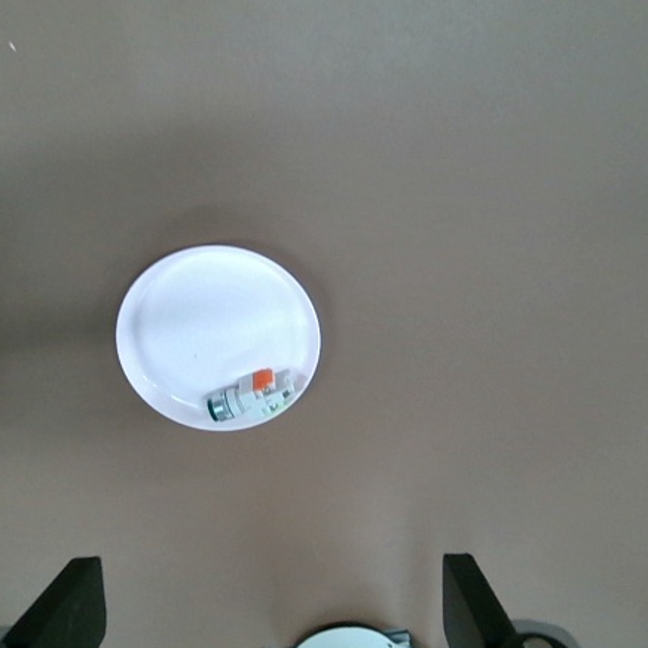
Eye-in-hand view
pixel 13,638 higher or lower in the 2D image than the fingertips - Lower
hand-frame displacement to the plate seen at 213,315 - Left 75 millimetres, up 53 millimetres, forward 371 millimetres
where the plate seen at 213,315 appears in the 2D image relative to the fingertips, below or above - Above
